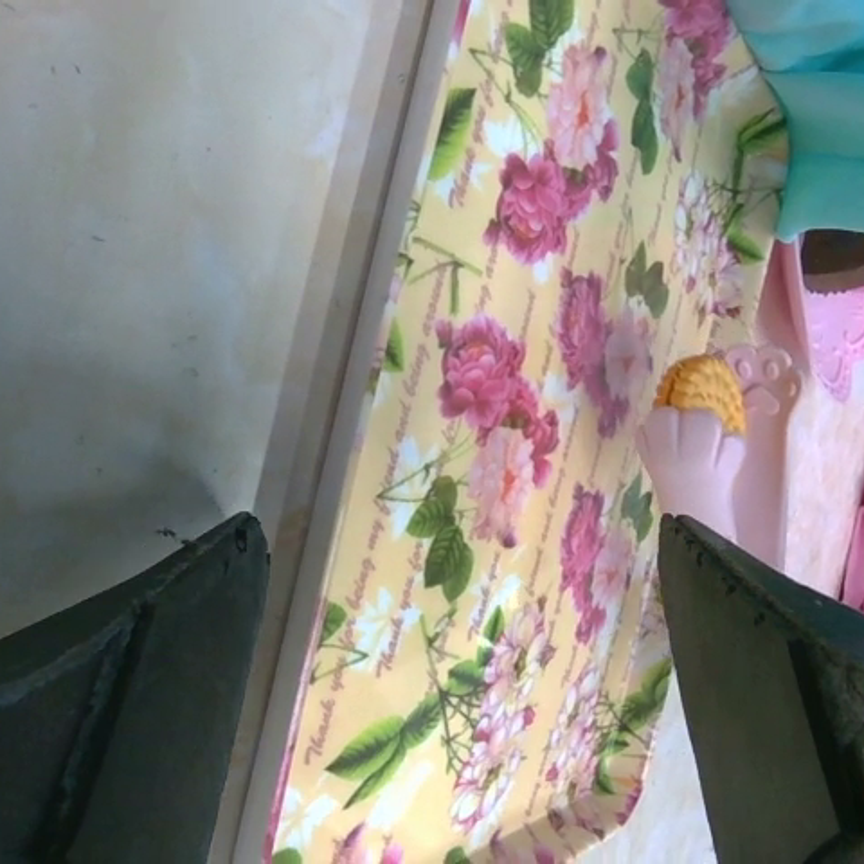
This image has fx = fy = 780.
From the wrist camera's view, which side of the yellow-orange snack at pixel 699,386 faces away from the gripper: right or left? right
From the camera's view, which way, left or right, would the gripper need to slide to meet the yellow-orange snack at pixel 699,386? right
Does the left side of the frame lie nearer to the floral tray at pixel 593,206 than the right side does? no
